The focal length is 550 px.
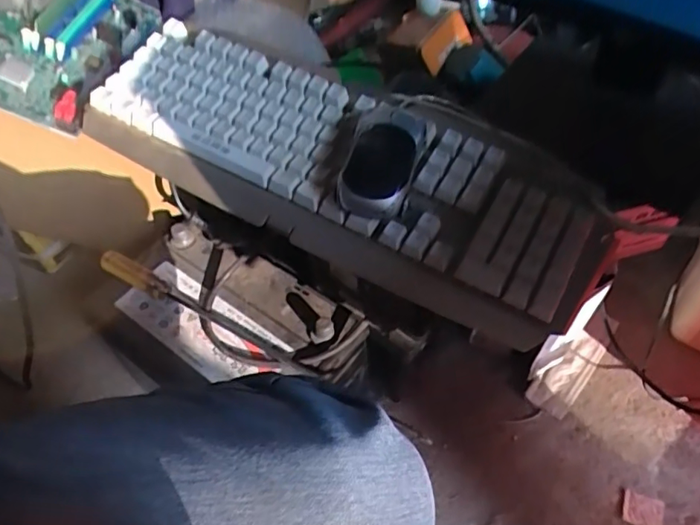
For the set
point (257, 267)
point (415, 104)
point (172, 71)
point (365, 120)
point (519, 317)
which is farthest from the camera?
point (257, 267)

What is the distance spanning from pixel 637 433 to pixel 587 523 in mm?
133

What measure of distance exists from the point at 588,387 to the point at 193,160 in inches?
21.77

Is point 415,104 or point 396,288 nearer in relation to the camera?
point 396,288

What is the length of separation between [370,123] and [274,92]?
0.413 ft

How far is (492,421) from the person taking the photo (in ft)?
2.271

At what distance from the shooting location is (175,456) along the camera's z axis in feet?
0.762

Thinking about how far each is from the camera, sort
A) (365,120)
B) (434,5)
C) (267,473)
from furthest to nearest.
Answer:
(434,5) > (365,120) > (267,473)

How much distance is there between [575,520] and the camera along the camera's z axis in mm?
614

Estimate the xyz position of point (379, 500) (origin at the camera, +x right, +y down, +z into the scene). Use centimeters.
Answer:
(1.2, 9.5, 22.1)

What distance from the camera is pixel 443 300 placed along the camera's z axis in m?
0.408

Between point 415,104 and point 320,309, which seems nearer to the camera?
point 415,104

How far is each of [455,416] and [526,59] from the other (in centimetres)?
43.2

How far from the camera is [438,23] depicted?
33.49 inches

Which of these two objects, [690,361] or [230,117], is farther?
[690,361]

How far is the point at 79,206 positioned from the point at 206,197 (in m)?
0.287

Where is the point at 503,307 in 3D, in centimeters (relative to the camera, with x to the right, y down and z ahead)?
(11.0, 3.2, 39.7)

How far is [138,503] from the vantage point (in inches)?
8.65

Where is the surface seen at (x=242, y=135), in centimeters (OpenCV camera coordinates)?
(-9.5, -11.2, 48.9)

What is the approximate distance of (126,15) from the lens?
2.394ft

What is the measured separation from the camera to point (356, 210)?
0.421m

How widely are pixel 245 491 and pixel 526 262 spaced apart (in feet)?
0.881

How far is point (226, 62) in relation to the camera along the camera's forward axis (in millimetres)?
579
